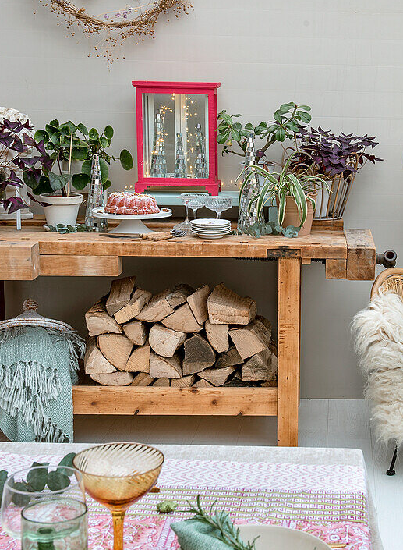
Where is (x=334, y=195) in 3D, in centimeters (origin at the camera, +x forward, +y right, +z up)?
(315, 50, 30)

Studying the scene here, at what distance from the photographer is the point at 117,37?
10.7 ft

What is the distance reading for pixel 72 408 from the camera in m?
2.72

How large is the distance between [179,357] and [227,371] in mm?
181

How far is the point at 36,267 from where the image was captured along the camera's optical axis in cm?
263

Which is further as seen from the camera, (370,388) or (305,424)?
(305,424)

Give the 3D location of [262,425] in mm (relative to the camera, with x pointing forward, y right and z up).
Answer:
(3159, 234, -579)

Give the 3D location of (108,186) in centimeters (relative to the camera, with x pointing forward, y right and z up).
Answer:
(313, -35, 33)

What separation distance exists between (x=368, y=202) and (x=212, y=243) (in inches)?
36.1

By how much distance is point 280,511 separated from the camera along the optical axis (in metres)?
1.23

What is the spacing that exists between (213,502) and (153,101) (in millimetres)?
2110

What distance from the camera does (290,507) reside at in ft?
4.10

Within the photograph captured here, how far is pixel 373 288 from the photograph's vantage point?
273 centimetres

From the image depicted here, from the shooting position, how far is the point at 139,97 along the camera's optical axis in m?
3.09

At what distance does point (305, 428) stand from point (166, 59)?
59.9 inches

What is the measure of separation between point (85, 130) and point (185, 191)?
441 millimetres

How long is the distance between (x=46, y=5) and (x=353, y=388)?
1958 mm

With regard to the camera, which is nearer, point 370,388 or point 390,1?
point 370,388

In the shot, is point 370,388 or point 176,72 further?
point 176,72

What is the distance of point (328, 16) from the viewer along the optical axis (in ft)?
10.6

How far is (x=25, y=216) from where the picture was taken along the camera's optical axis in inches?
122
